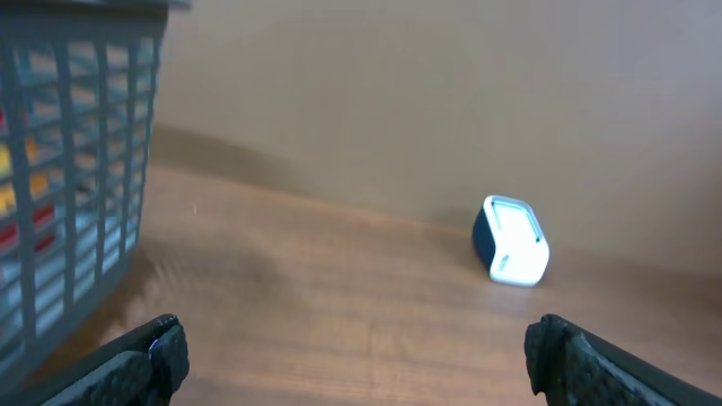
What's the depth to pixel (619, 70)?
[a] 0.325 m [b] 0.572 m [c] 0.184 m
b
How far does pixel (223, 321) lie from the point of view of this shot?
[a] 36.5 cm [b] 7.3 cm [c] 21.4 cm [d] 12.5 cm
a
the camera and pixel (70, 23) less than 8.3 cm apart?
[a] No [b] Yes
a
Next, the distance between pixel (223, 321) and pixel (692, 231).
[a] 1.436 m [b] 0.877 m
b
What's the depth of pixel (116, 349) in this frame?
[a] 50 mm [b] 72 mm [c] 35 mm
b
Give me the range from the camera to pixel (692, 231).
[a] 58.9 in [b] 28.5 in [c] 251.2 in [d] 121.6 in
b
